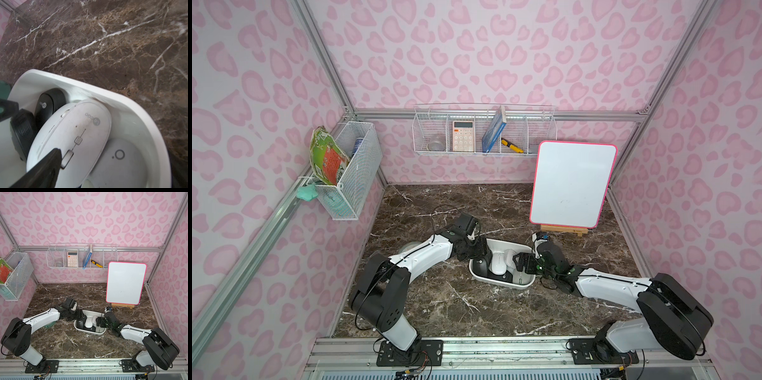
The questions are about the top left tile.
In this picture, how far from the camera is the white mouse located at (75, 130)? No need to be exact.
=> 5 inches
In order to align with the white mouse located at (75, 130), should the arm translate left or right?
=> Left
